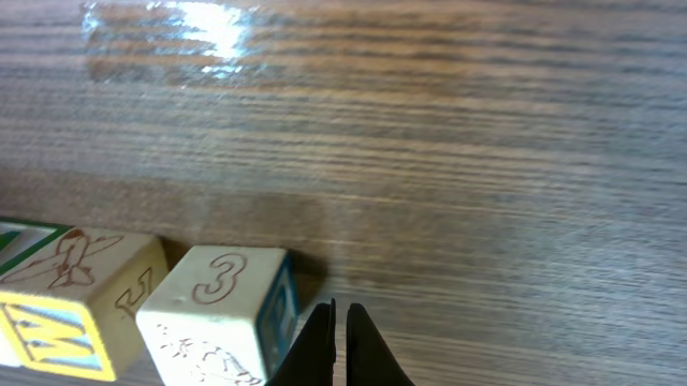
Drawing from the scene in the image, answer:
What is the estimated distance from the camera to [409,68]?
0.075 m

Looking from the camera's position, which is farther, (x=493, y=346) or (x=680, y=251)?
(x=493, y=346)

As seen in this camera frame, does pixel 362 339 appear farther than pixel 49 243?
No

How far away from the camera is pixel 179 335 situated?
0.273 ft

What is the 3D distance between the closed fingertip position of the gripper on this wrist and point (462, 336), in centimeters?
4.2

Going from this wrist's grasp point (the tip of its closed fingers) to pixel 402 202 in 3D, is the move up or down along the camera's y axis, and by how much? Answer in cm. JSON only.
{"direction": "up", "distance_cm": 3.2}

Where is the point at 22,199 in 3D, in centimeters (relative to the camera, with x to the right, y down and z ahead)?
(-9.9, 0.3, 10.8)

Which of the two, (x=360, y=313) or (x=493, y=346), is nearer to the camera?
(x=360, y=313)

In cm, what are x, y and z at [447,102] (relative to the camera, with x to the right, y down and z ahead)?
(2.4, -2.0, 7.8)

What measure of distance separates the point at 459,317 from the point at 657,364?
0.195 ft

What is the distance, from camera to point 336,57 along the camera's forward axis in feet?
0.251

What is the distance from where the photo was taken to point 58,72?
0.087m

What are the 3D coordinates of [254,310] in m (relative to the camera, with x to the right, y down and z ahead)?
(-0.020, 0.028, 0.082)

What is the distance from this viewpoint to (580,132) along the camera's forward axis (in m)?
0.077

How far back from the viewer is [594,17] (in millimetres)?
67

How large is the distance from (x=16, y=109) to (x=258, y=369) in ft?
0.311

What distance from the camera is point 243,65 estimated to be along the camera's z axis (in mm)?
80

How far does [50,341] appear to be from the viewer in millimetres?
90

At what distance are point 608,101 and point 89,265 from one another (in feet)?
0.433

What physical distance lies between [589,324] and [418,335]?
1.93 inches

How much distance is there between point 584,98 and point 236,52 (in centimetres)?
7.7

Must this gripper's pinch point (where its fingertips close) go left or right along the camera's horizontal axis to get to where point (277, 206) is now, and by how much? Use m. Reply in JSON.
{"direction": "left", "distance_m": 0.017}

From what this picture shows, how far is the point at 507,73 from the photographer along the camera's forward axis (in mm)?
73

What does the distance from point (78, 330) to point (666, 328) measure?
15.7cm

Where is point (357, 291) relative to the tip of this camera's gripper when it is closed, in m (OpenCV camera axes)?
(0.006, -0.005, 0.011)
